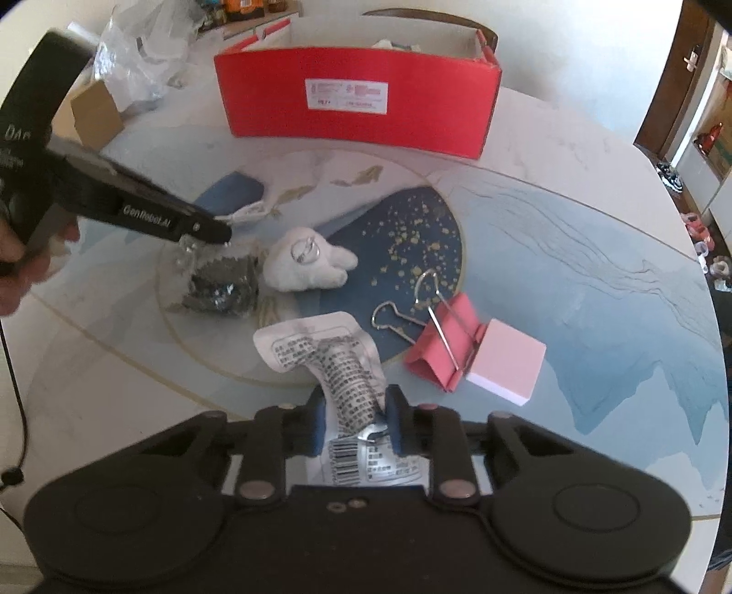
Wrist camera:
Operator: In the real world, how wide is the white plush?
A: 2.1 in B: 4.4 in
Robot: A: 2.1 in
